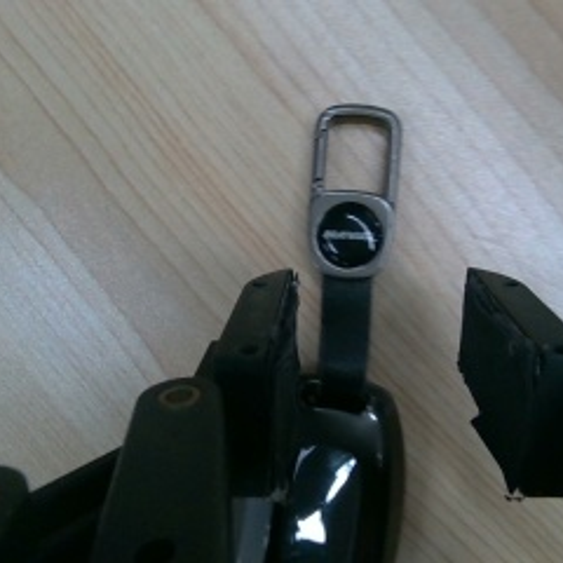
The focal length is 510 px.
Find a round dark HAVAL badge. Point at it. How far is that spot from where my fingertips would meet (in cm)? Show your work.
Where the fingertips would meet: at (377, 310), depth ≈ 11.2 cm
Round dark HAVAL badge: at (350, 231), depth ≈ 12.1 cm
Forward = object depth - fingertip depth = 12.1 - 11.2 = 0.9 cm
Right of the fingertips ≈ -0.6 cm
Down from the fingertips ≈ -1.8 cm
Total distance = √(forward² + right² + down²) = √(0.9² + (-0.6)² + (-1.8)²) = 2.1 cm
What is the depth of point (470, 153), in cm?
12.9
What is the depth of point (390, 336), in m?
0.13
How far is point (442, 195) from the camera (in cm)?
13.0
